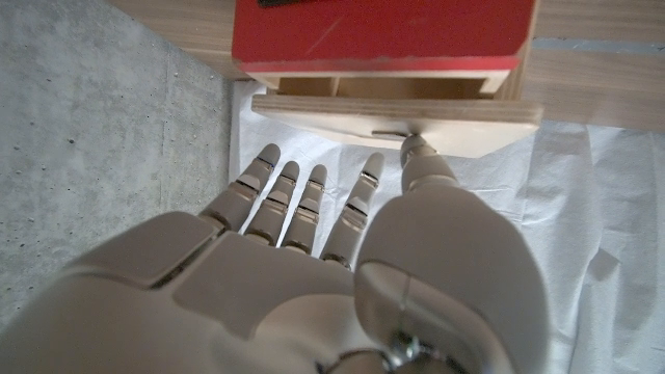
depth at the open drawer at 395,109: 0.108 metres
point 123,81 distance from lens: 0.306 metres
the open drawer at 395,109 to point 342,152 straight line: 0.411 metres
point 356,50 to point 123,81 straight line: 0.369 metres
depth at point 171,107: 0.385 metres
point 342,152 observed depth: 0.516 metres
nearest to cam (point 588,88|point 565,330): point 588,88
